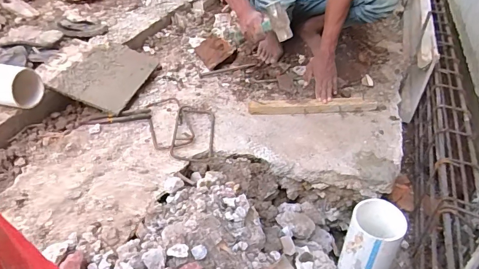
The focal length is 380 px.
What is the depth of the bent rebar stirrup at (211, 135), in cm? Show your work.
Opposite edges: (192, 106), (192, 162)
Real span ≈ 16.5 cm
Span in the image = 162 − 106 = 56 px
Distance = focal length × real span / span in the image = 380 × 16.5 / 56 = 112.0 cm
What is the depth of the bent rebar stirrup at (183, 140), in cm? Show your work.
Opposite edges: (164, 98), (176, 147)
Real span ≈ 15.4 cm
Span in the image = √((176 − 164)² + (147 − 98)²) = 50 px
Distance = focal length × real span / span in the image = 380 × 15.4 / 50 = 117.0 cm
